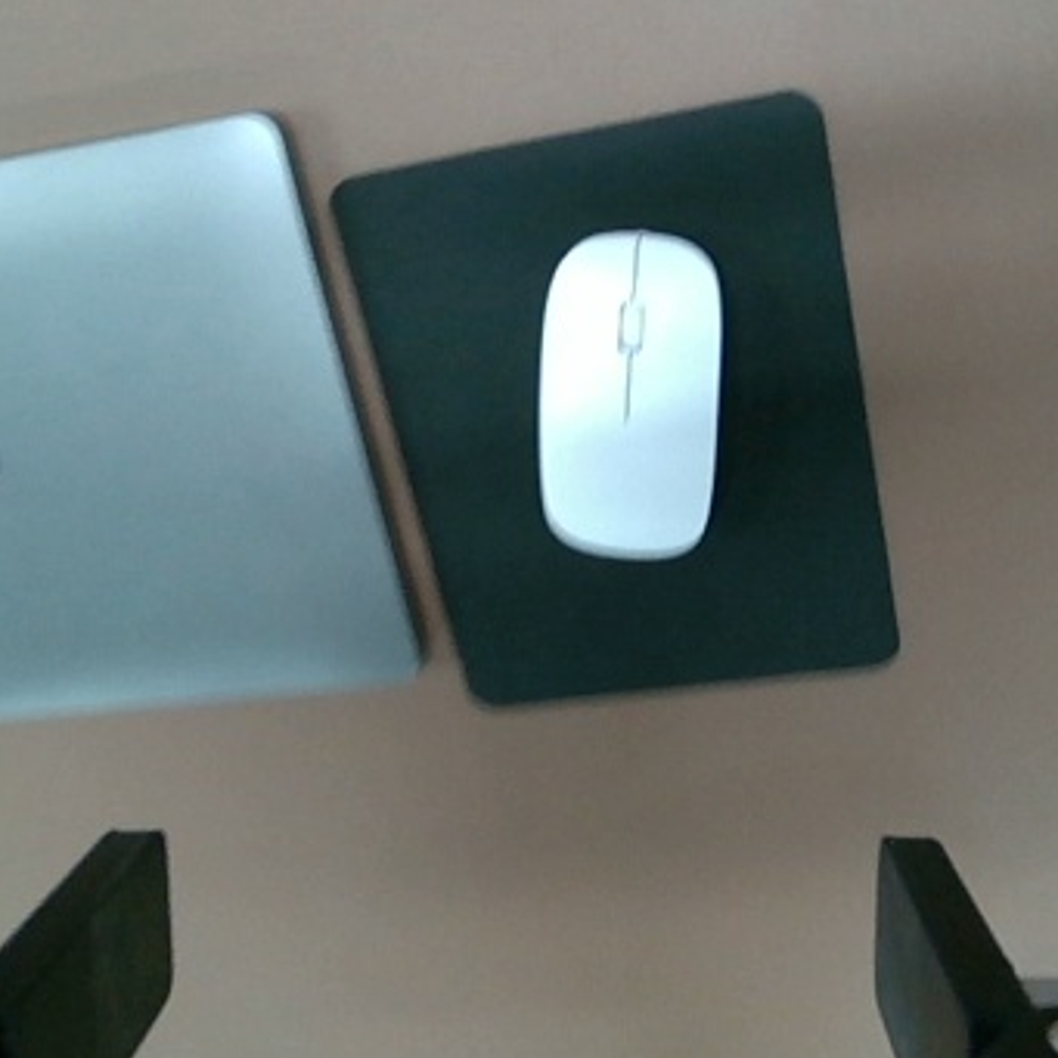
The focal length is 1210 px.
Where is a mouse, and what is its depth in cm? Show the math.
Pixel: (631, 358)
Edge pixels: (620, 556), (637, 231)
Span in pixels = √((637 - 620)² + (556 - 231)²) = 325 px
True span ≈ 10.8 cm
Depth = focal length · true span / span in pixels = 1210 · 10.8 / 325 = 40.2 cm
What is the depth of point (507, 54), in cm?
37.2
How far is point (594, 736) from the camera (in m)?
0.462
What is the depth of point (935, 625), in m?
0.427
